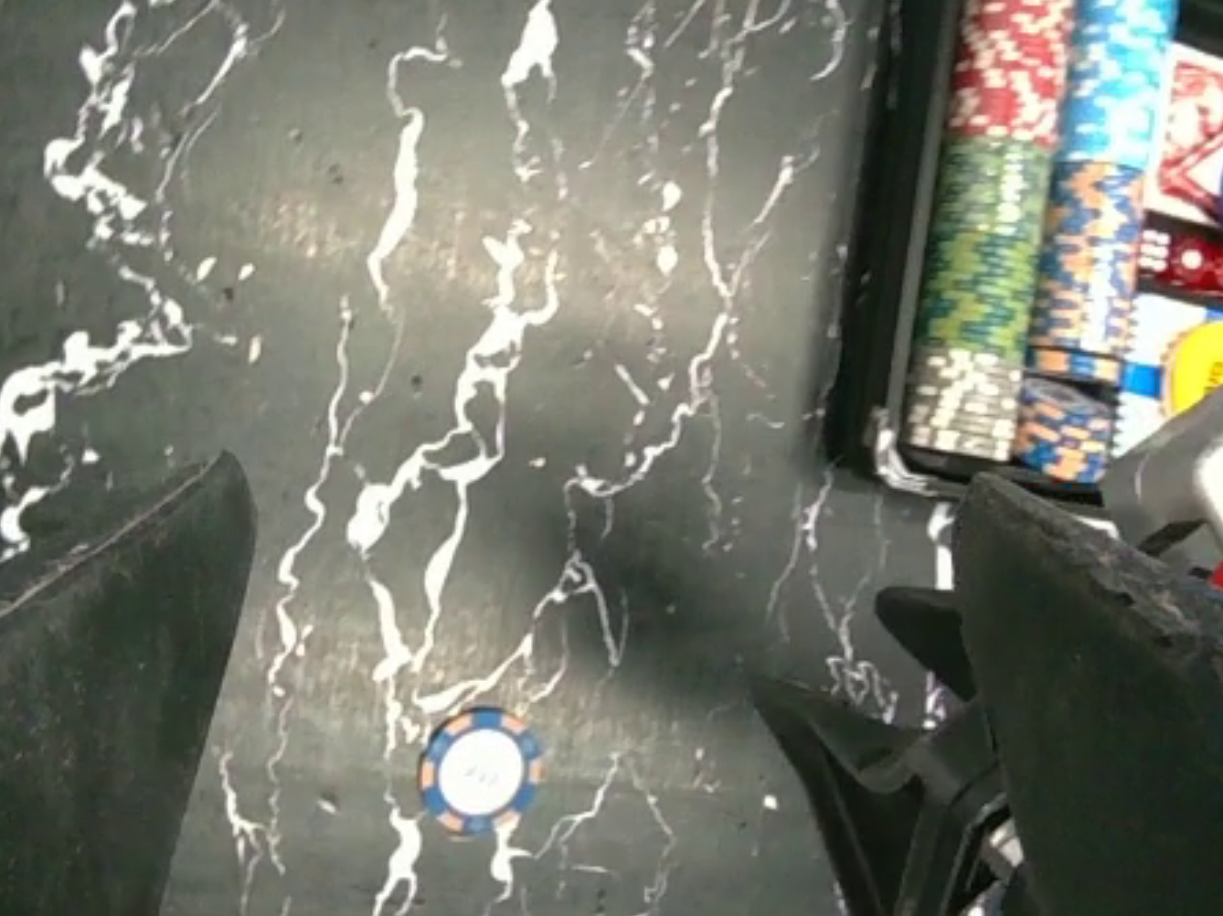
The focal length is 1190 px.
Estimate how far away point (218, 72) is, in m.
0.361
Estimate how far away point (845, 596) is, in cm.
43.4
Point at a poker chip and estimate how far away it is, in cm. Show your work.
Pixel: (483, 755)
Edge pixels: (479, 708), (479, 832)
Size in the image = 832 − 708 = 124 px
Real size ≈ 4.1 cm
Depth = focal length × real size / size in the image = 1190 × 4.1 / 124 = 39.3 cm
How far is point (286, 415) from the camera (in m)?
0.369
